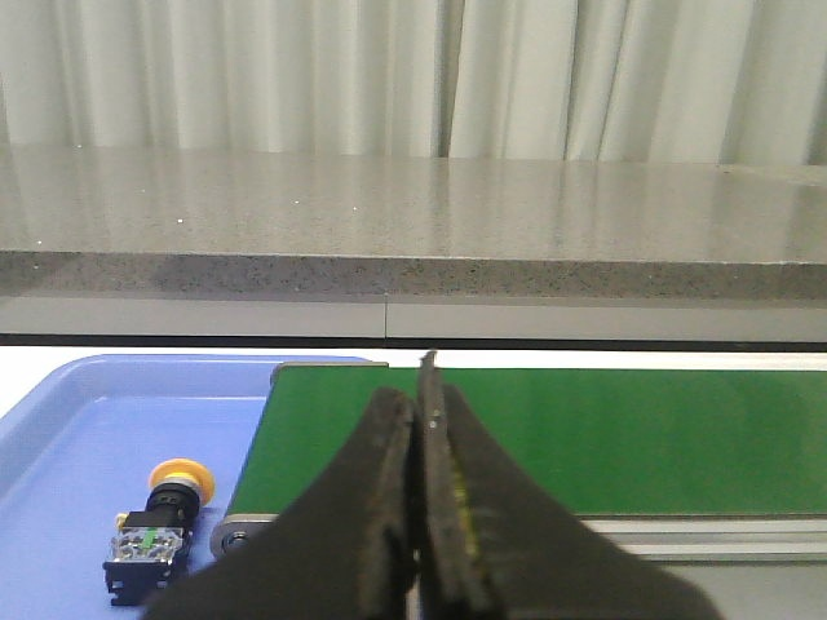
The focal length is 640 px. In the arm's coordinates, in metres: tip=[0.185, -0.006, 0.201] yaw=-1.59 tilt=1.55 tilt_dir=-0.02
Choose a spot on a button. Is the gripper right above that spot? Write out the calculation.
Button: at (159, 527)
Going straight down, the gripper lands: below the picture
Error right in the picture ≈ -0.120 m
Error up in the picture ≈ 0.173 m
Picture right, in the arm's axes = (cos(yaw), sin(yaw)) = (cos(-1.59), sin(-1.59)) = (-0.019, -1.000)
Picture up, in the arm's axes = (-sin(yaw), cos(yaw)) = (1.000, -0.019)
Move = error right × picture right + error up × picture up = -0.120 × (-0.019, -1.000) + 0.173 × (1.000, -0.019) = (0.175, 0.117) m
Target = tip + move = (0.185, -0.006) + (0.175, 0.117) = (0.360, 0.111) m
Length of the move = √(0.175² + 0.117²) = 0.211 m
Lined up (within 0.02 m)? 0.211 ≥ 0.02, so no
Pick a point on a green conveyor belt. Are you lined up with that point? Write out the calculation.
Green conveyor belt: at (582, 433)
Going straight down, the gripper lands: below the picture
Error right in the picture ≈ 0.109 m
Error up in the picture ≈ 0.213 m
Picture right, in the arm's axes = (cos(yaw), sin(yaw)) = (cos(-1.59), sin(-1.59)) = (-0.019, -1.000)
Picture up, in the arm's axes = (-sin(yaw), cos(yaw)) = (1.000, -0.019)
Move = error right × picture right + error up × picture up = 0.109 × (-0.019, -1.000) + 0.213 × (1.000, -0.019) = (0.211, -0.113) m
Target = tip + move = (0.185, -0.006) + (0.211, -0.113) = (0.396, -0.119) m
Length of the move = √(0.211² + (-0.113)²) = 0.239 m
Lined up (within 0.02 m)? 0.239 ≥ 0.02, so no
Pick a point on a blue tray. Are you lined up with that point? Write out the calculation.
Blue tray: at (78, 441)
Going straight down, the gripper lands: below the picture
Error right in the picture ≈ -0.220 m
Error up in the picture ≈ 0.288 m
Picture right, in the arm's axes = (cos(yaw), sin(yaw)) = (cos(-1.59), sin(-1.59)) = (-0.019, -1.000)
Picture up, in the arm's axes = (-sin(yaw), cos(yaw)) = (1.000, -0.019)
Move = error right × picture right + error up × picture up = -0.220 × (-0.019, -1.000) + 0.288 × (1.000, -0.019) = (0.292, 0.215) m
Target = tip + move = (0.185, -0.006) + (0.292, 0.215) = (0.477, 0.209) m
Length of the move = √(0.292² + 0.215²) = 0.363 m
Lined up (within 0.02 m)? 0.363 ≥ 0.02, so no
